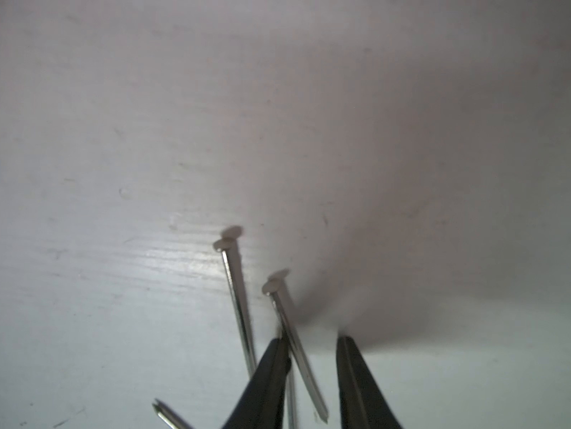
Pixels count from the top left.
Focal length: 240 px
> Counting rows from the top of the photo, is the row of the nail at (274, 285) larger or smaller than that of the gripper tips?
smaller
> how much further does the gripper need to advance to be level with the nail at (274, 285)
about 0.2 inches
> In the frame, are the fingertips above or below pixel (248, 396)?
above
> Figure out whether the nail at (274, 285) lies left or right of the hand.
left
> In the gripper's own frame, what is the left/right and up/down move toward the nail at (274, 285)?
left 0.5 inches and up 1.0 inches
